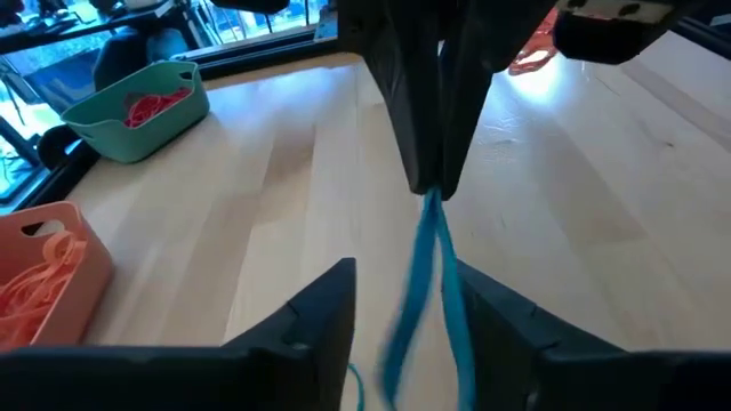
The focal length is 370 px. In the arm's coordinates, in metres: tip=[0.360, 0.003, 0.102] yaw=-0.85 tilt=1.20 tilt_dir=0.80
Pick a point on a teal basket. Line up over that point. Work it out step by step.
Teal basket: pixel (97, 127)
Spot straight below the gripper: (434, 410)
Gap right in the image ≈ -0.311 m
Gap up in the image ≈ 0.275 m
Image right, in the arm's axes = (cos(yaw), sin(yaw)) = (cos(-0.85), sin(-0.85)) = (0.660, -0.751)
Image up, in the arm's axes = (-sin(yaw), cos(yaw)) = (0.751, 0.660)
Move = gap right · image right + gap up · image up = -0.311 · (0.660, -0.751) + 0.275 · (0.751, 0.660) = (0.001, 0.415) m
New position = tip + move = (0.360, 0.003) + (0.001, 0.415) = (0.361, 0.418) m
Length of the move = √(0.001² + 0.415²) = 0.415 m
Lined up to begin with (within 0.02 m)? 0.415 ≥ 0.02, so no
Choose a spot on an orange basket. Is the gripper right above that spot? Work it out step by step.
Orange basket: pixel (29, 251)
Spot straight below the gripper: (434, 410)
Gap right in the image ≈ -0.304 m
Gap up in the image ≈ 0.127 m
Image right, in the arm's axes = (cos(yaw), sin(yaw)) = (cos(-0.85), sin(-0.85)) = (0.660, -0.751)
Image up, in the arm's axes = (-sin(yaw), cos(yaw)) = (0.751, 0.660)
Move = gap right · image right + gap up · image up = -0.304 · (0.660, -0.751) + 0.127 · (0.751, 0.660) = (-0.105, 0.312) m
New position = tip + move = (0.360, 0.003) + (-0.105, 0.312) = (0.255, 0.315) m
Length of the move = √((-0.105)² + 0.312²) = 0.329 m
Lined up (within 0.02 m)? 0.329 ≥ 0.02, so no
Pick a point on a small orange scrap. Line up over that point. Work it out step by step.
Small orange scrap: pixel (31, 291)
Spot straight below the gripper: (434, 410)
Gap right in the image ≈ -0.273 m
Gap up in the image ≈ 0.087 m
Image right, in the arm's axes = (cos(yaw), sin(yaw)) = (cos(-0.85), sin(-0.85)) = (0.660, -0.751)
Image up, in the arm's axes = (-sin(yaw), cos(yaw)) = (0.751, 0.660)
Move = gap right · image right + gap up · image up = -0.273 · (0.660, -0.751) + 0.087 · (0.751, 0.660) = (-0.115, 0.262) m
New position = tip + move = (0.360, 0.003) + (-0.115, 0.262) = (0.245, 0.265) m
Length of the move = √((-0.115)² + 0.262²) = 0.286 m
Lined up to begin with (within 0.02 m)? 0.286 ≥ 0.02, so no
